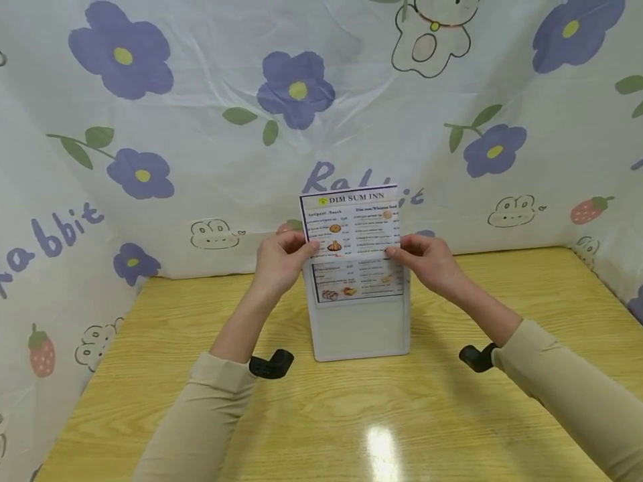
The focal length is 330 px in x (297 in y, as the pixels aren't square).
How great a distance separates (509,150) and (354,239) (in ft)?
1.124

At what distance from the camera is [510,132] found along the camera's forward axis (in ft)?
1.777

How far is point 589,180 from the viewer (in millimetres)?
602

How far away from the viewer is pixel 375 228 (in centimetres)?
47.8

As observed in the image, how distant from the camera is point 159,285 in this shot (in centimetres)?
76.5

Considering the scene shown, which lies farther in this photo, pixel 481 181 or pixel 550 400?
pixel 481 181

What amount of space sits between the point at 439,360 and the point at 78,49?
729 millimetres

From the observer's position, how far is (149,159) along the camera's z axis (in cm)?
55.6

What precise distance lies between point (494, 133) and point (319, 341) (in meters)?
0.493

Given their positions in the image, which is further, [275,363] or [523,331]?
[275,363]

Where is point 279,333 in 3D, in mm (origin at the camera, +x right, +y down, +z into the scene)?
(-79, 194, 630)

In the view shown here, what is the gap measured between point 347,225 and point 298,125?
200 millimetres

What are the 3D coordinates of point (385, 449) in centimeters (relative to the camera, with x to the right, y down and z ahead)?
(9.0, 32.5, 45.8)

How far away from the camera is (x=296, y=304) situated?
2.234 ft

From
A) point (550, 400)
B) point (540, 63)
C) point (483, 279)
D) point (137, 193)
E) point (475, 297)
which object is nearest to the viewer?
point (550, 400)

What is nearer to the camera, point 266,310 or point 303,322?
point 266,310

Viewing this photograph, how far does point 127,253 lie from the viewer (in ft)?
2.340

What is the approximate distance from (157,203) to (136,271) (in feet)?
0.750

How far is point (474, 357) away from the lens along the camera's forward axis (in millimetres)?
409

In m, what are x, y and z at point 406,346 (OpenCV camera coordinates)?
(0.147, 0.203, 0.561)

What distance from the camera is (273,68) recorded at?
46.9 centimetres

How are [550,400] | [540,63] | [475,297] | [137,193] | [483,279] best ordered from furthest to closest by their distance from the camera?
1. [483,279]
2. [137,193]
3. [540,63]
4. [475,297]
5. [550,400]

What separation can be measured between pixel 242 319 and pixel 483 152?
50.1cm
